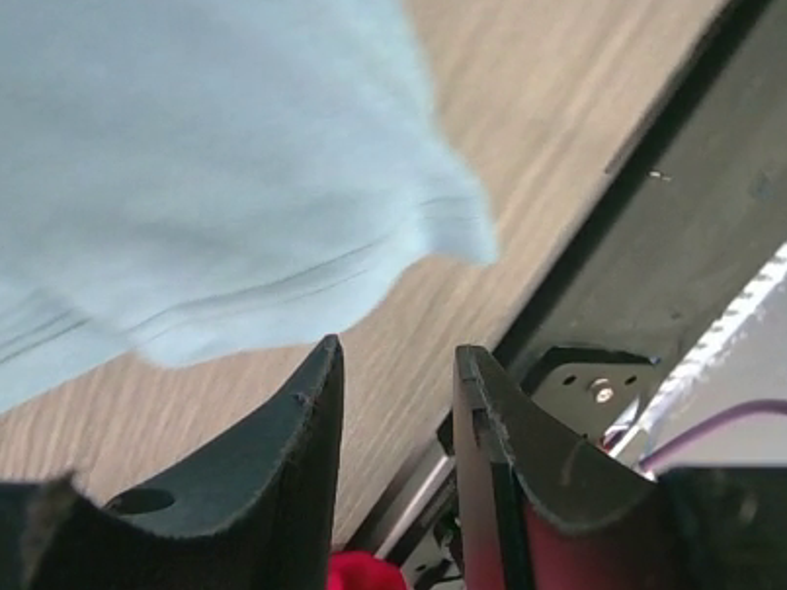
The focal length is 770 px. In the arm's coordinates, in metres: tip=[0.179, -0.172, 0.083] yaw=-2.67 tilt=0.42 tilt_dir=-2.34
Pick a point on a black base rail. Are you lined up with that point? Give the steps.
Black base rail: at (731, 137)
Going straight down, the gripper lands at: (295, 154)
Gap right in the image ≈ 0.157 m
Gap up in the image ≈ -0.036 m, after correcting for the viewing angle (in raw pixels, the point is above the landing spot)
Image right, in the arm's axes = (cos(yaw), sin(yaw)) = (cos(-2.67), sin(-2.67)) = (-0.891, -0.454)
Image up, in the arm's axes = (-sin(yaw), cos(yaw)) = (0.454, -0.891)
Move = gap right × image right + gap up × image up = 0.157 × (-0.891, -0.454) + (-0.036) × (0.454, -0.891) = (-0.156, -0.039) m
New position = tip + move = (0.179, -0.172) + (-0.156, -0.039) = (0.023, -0.211) m
Distance to move = √((-0.156)² + (-0.039)²) = 0.161 m
Lined up (within 0.02 m)? 0.161 ≥ 0.02, so no
